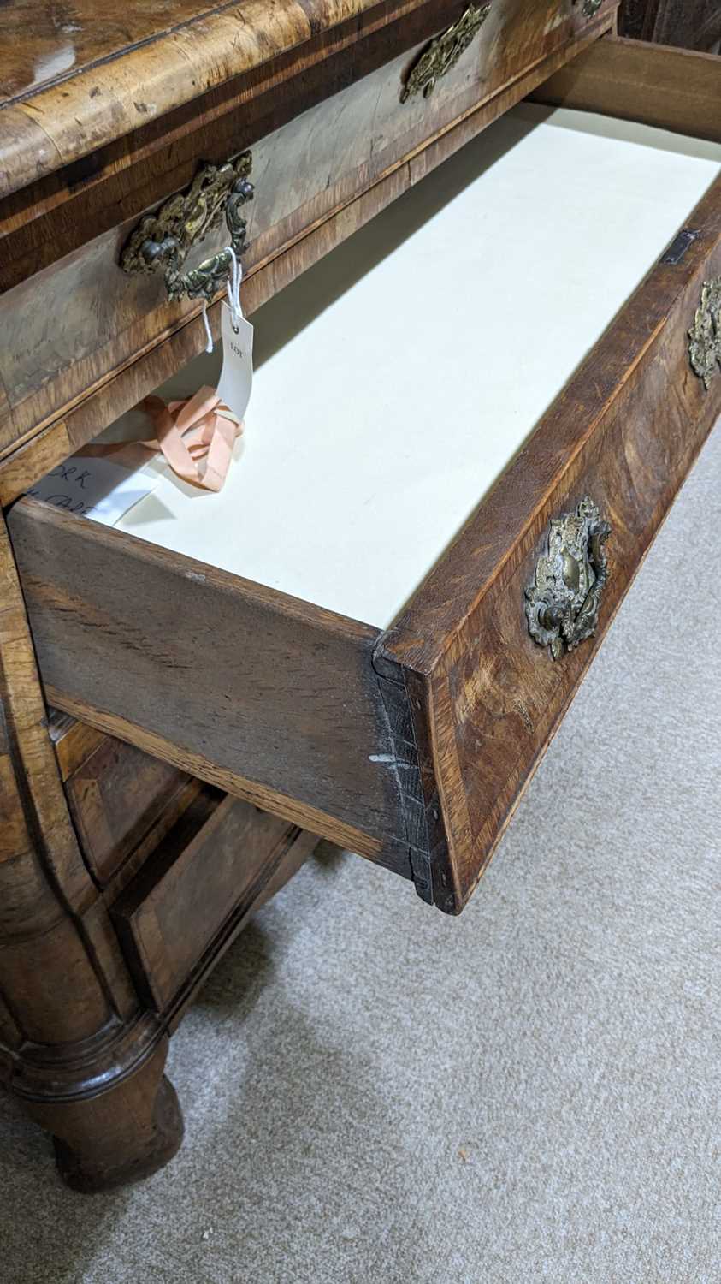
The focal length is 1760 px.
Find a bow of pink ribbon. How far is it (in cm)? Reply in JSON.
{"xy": [195, 436], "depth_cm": 119.4}
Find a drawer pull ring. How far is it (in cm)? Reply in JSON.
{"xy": [569, 580], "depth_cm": 105.2}
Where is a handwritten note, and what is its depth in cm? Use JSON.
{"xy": [94, 487], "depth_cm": 114.8}
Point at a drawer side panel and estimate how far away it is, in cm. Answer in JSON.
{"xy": [215, 677], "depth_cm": 98.1}
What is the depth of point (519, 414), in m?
1.19
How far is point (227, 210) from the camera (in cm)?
104.0
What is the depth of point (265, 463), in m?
1.17
